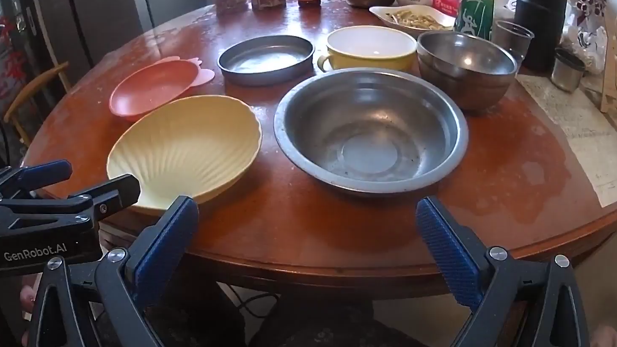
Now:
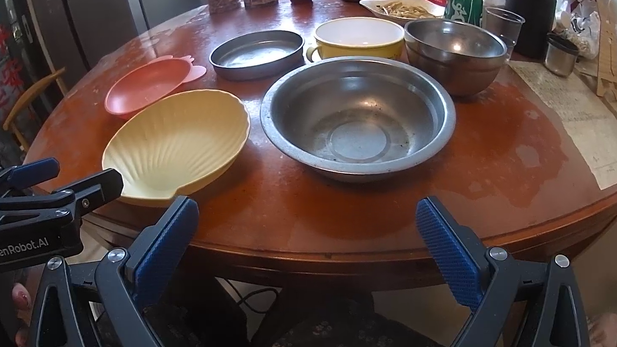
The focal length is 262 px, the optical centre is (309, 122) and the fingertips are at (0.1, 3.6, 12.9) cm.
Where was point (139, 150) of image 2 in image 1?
[145, 154]
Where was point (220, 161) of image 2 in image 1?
[230, 170]
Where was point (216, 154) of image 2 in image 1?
[225, 163]
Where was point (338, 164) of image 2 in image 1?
[351, 181]
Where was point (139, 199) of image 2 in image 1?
[149, 209]
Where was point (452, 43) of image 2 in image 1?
[463, 57]
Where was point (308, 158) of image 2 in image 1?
[321, 172]
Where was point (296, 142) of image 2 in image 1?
[308, 154]
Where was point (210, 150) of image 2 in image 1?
[219, 159]
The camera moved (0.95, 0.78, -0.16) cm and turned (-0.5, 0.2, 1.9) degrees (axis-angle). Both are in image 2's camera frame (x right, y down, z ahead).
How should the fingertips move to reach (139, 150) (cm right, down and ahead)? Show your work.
In image 1: (145, 154)
Lens distortion: too large to triangulate
Depth ≈ 22.7 cm
Right of the camera ≈ -17.5 cm
Down from the camera ≈ 2.9 cm
From the fingertips = (right, down, depth) - fingertips = (-17.5, 2.9, 22.7) - (0.1, 3.6, 12.9) = (-17.6, -0.7, 9.8) cm
Between the fingers? no
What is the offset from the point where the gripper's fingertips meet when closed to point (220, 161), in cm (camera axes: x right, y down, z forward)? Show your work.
In image 1: (230, 170)
Lens distortion: too large to triangulate
Depth ≈ 20.5 cm
Right of the camera ≈ -7.4 cm
Down from the camera ≈ 3.2 cm
From the fingertips = (right, down, depth) - fingertips = (-7.4, 3.2, 20.5) - (0.1, 3.6, 12.9) = (-7.5, -0.4, 7.6) cm
Between the fingers? no
